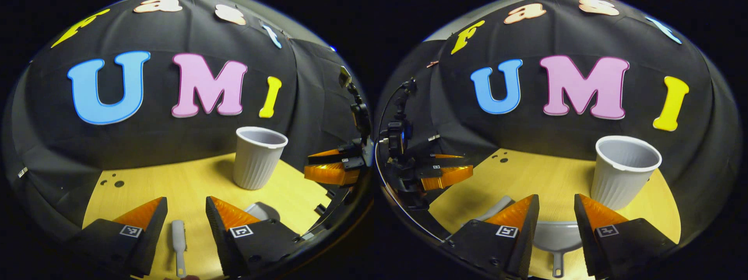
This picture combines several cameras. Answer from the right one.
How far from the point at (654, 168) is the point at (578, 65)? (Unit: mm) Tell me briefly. Roughly 464 mm.
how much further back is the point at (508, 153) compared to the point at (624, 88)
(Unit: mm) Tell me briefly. Depth difference is 349 mm.
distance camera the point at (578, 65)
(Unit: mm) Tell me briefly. That's 404 mm.
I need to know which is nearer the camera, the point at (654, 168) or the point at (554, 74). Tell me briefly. The point at (654, 168) is closest.
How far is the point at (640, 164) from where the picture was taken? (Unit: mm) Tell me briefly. Around 376 mm.
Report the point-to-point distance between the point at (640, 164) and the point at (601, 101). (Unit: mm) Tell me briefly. Somewhere around 322 mm.
